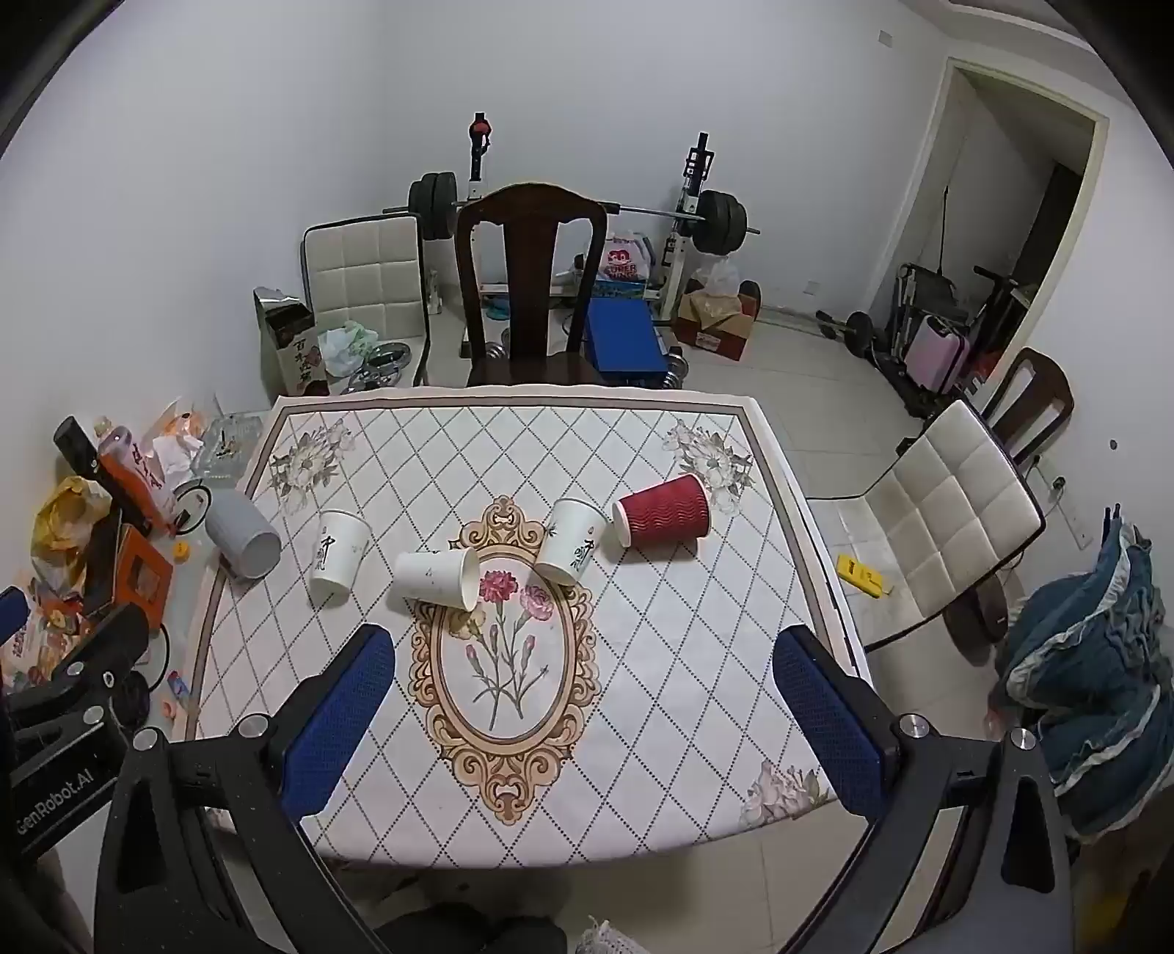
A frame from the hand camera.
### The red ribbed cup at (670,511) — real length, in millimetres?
Roughly 119 millimetres.

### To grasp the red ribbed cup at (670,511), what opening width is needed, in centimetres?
Around 7.1 centimetres across.

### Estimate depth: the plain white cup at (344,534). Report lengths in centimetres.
48.9 centimetres.

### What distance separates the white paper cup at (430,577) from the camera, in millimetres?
That's 471 millimetres.

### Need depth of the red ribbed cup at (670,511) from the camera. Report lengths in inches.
About 21.6 inches from the camera.

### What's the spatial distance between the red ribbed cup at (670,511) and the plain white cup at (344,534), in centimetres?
roughly 39.9 centimetres

